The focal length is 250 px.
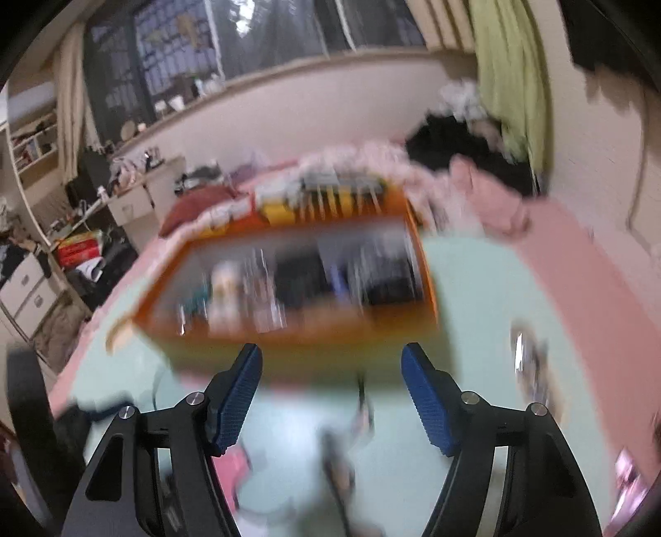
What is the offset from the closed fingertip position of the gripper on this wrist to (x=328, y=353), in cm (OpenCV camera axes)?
(-0.2, 0.8, 2.3)

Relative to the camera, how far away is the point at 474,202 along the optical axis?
57.0 cm

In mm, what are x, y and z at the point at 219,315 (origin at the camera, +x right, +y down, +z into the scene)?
(-100, 31, 213)

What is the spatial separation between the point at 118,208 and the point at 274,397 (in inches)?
63.10

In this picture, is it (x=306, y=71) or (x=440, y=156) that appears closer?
(x=440, y=156)

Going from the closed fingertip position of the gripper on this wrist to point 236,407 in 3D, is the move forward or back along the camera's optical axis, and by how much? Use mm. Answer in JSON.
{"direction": "back", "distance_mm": 53}

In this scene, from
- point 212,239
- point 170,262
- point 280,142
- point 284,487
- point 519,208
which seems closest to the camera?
point 284,487

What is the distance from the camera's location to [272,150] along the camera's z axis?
1297 mm

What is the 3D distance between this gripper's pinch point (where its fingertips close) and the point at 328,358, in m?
0.031

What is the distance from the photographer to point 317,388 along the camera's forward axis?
0.591 ft

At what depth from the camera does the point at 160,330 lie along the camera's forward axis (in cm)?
15.8

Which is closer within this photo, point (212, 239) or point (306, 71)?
point (212, 239)

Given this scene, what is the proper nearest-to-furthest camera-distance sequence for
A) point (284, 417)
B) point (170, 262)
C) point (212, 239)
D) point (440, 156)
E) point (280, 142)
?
1. point (284, 417)
2. point (170, 262)
3. point (212, 239)
4. point (440, 156)
5. point (280, 142)

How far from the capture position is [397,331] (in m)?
0.136

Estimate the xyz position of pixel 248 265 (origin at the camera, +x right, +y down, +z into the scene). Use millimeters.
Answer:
(-87, -16, 260)

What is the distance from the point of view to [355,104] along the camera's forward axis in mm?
1095

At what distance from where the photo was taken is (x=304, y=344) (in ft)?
0.479

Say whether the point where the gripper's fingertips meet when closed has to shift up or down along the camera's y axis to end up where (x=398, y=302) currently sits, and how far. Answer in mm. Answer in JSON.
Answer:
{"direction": "up", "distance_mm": 23}

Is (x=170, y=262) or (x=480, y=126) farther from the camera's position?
(x=480, y=126)

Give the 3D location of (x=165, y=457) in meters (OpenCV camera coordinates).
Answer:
(-0.138, 0.147, 0.139)

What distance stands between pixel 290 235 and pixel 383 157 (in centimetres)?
73.3

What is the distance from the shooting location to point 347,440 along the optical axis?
14.6 centimetres

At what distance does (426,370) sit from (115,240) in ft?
6.681

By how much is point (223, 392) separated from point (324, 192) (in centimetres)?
28.8

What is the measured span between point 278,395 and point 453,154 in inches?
40.61

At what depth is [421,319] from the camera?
13.3 centimetres

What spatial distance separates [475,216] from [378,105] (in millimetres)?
956
